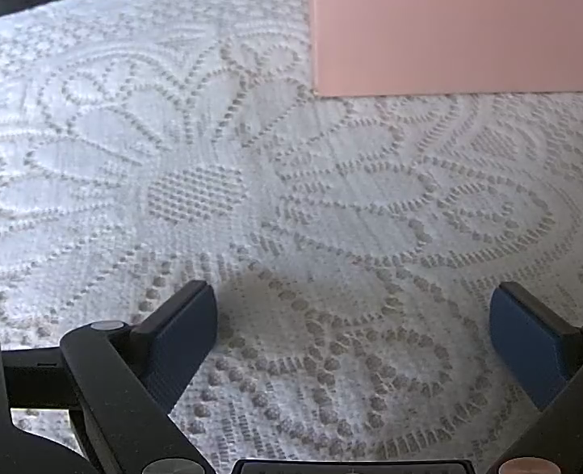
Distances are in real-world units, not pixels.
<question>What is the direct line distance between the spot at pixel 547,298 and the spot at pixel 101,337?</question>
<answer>around 12.5 centimeters</answer>
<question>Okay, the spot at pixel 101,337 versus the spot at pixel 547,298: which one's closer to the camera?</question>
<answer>the spot at pixel 101,337</answer>
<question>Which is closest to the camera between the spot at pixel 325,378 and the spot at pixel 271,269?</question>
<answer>the spot at pixel 325,378</answer>
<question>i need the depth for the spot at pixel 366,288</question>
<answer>around 17.4 centimeters</answer>
